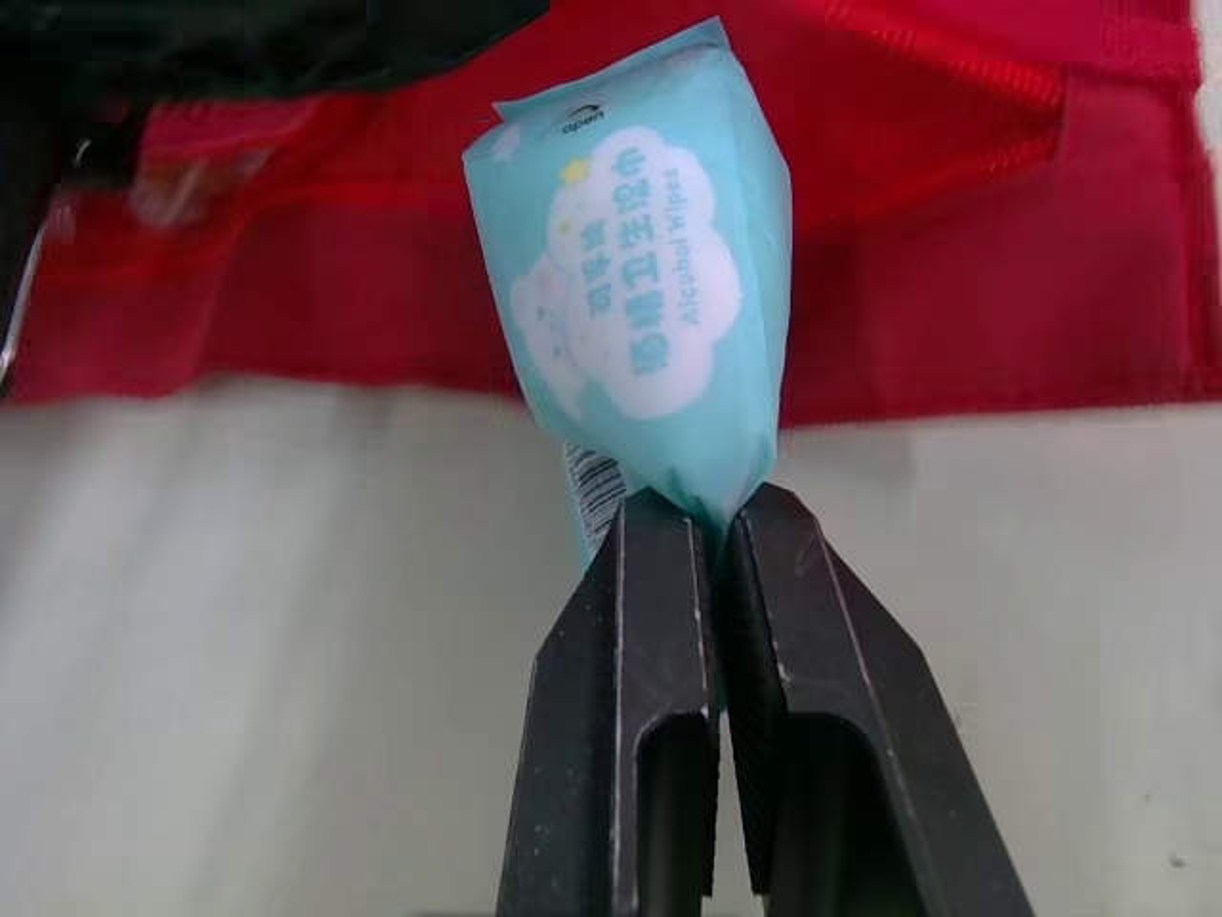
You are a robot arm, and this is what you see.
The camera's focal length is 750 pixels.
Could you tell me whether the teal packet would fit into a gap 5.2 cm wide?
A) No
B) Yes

B)

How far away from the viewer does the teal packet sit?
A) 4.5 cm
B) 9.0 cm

B)

